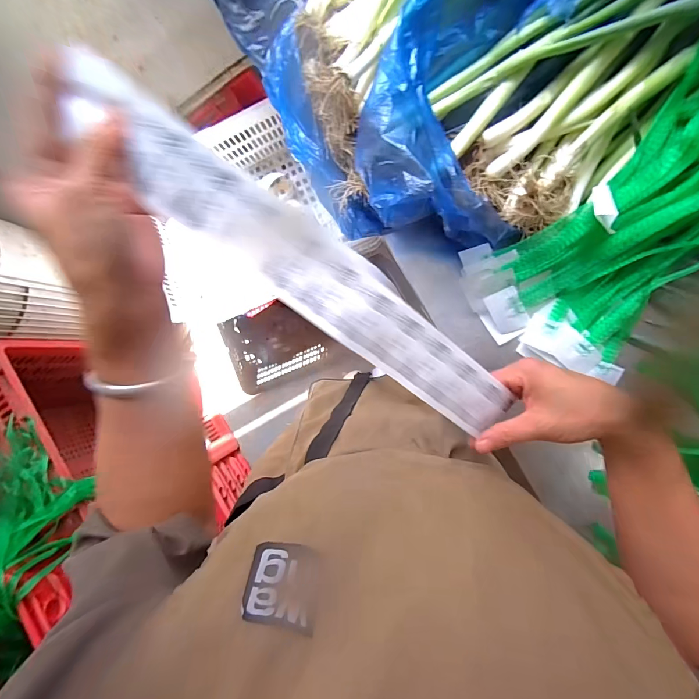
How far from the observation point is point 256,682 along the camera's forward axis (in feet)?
0.490

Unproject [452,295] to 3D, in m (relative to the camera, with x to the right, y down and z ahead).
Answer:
(0.141, -0.075, 0.489)

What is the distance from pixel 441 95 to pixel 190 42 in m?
0.910

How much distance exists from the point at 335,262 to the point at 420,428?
230mm

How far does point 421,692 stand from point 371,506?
0.325 feet

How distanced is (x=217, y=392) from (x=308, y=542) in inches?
55.33

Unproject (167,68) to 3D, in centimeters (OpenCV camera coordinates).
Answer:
(-48.2, -74.6, 94.3)

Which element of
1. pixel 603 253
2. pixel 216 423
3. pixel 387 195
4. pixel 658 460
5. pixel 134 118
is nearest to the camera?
pixel 134 118

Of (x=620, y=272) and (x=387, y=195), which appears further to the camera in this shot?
(x=620, y=272)

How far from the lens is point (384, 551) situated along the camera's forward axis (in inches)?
8.14

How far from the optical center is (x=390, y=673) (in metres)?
0.153

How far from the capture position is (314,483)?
25.6cm

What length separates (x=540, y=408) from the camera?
0.932 feet

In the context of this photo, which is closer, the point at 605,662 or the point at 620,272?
the point at 605,662

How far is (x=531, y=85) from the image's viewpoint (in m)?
0.403

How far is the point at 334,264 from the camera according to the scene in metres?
0.247

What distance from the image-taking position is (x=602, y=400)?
27.5 cm

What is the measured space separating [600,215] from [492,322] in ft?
0.539

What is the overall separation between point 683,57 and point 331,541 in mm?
579

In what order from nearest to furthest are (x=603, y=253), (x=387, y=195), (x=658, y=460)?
(x=658, y=460) < (x=387, y=195) < (x=603, y=253)

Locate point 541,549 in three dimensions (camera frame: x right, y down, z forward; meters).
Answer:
(0.121, 0.127, 0.225)

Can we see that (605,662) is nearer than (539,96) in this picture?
Yes

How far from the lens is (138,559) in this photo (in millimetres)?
213
